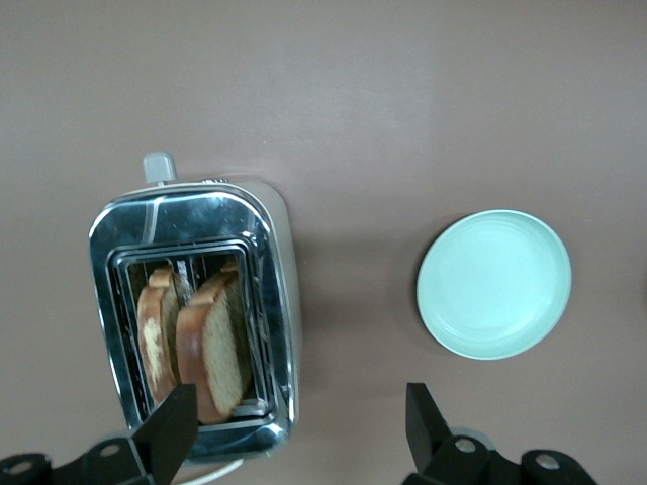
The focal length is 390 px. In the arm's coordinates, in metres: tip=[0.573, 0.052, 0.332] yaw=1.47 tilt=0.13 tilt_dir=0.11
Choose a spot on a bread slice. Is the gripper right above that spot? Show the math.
Bread slice: pixel (214, 361)
Where the gripper would land: (310, 238)
Gap right in the picture ~ -0.071 m
Gap up in the picture ~ -0.049 m
Picture right, in the arm's axes = (cos(yaw), sin(yaw)) = (cos(1.47), sin(1.47)) = (0.101, 0.995)
Picture up, in the arm's axes = (-sin(yaw), cos(yaw)) = (-0.995, 0.101)
Move = gap right * picture right + gap up * picture up = -0.071 * (0.101, 0.995) + (-0.049) * (-0.995, 0.101) = (0.042, -0.076) m
Target = tip + move = (0.573, 0.052) + (0.042, -0.076) = (0.615, -0.024) m
Length of the move = sqrt(0.042**2 + (-0.076)**2) = 0.087 m
Lined up (within 0.02 m)? 0.087 >= 0.02, so no
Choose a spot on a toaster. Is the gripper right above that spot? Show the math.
Toaster: pixel (196, 226)
Where the gripper would land: (310, 238)
Gap right in the picture ~ -0.085 m
Gap up in the picture ~ 0.048 m
Picture right, in the arm's axes = (cos(yaw), sin(yaw)) = (cos(1.47), sin(1.47)) = (0.101, 0.995)
Picture up, in the arm's axes = (-sin(yaw), cos(yaw)) = (-0.995, 0.101)
Move = gap right * picture right + gap up * picture up = -0.085 * (0.101, 0.995) + 0.048 * (-0.995, 0.101) = (-0.056, -0.080) m
Target = tip + move = (0.573, 0.052) + (-0.056, -0.080) = (0.517, -0.028) m
Length of the move = sqrt((-0.056)**2 + (-0.080)**2) = 0.098 m
Lined up (within 0.02 m)? 0.098 >= 0.02, so no
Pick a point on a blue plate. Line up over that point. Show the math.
Blue plate: pixel (495, 273)
Where the gripper would land: (310, 238)
Gap right in the picture ~ 0.239 m
Gap up in the picture ~ -0.051 m
Picture right, in the arm's axes = (cos(yaw), sin(yaw)) = (cos(1.47), sin(1.47)) = (0.101, 0.995)
Picture up, in the arm's axes = (-sin(yaw), cos(yaw)) = (-0.995, 0.101)
Move = gap right * picture right + gap up * picture up = 0.239 * (0.101, 0.995) + (-0.051) * (-0.995, 0.101) = (0.075, 0.233) m
Target = tip + move = (0.573, 0.052) + (0.075, 0.233) = (0.648, 0.285) m
Length of the move = sqrt(0.075**2 + 0.233**2) = 0.245 m
Lined up before the move (within 0.02 m)? 0.245 >= 0.02, so no
